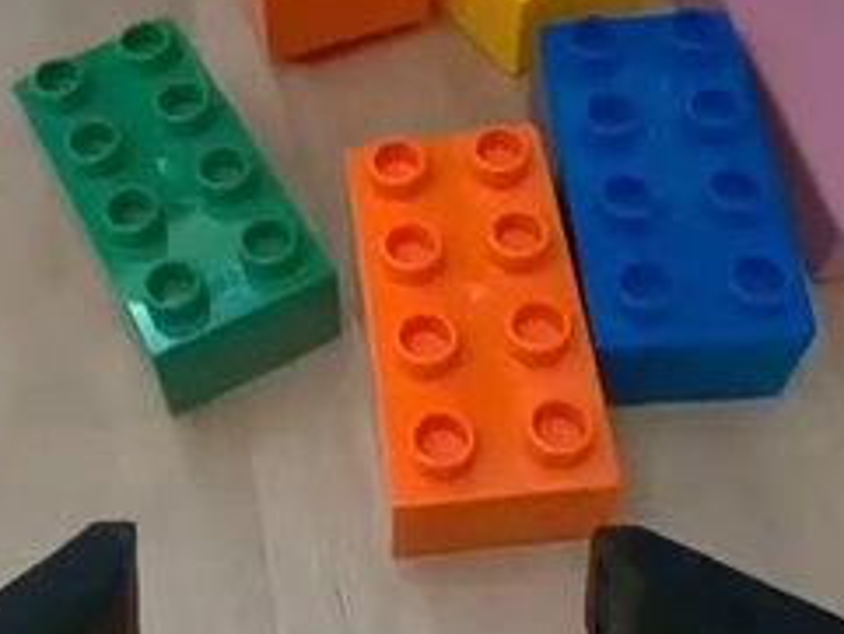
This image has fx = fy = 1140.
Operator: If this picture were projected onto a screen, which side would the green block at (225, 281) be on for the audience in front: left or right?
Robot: left
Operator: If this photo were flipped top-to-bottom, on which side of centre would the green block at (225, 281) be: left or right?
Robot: left
